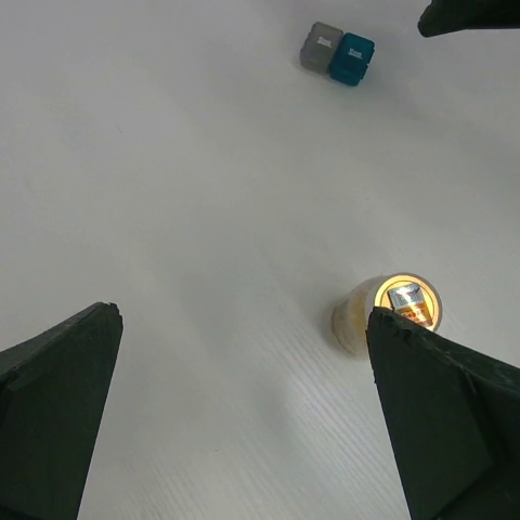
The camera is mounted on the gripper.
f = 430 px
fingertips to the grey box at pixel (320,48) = 29.9 cm
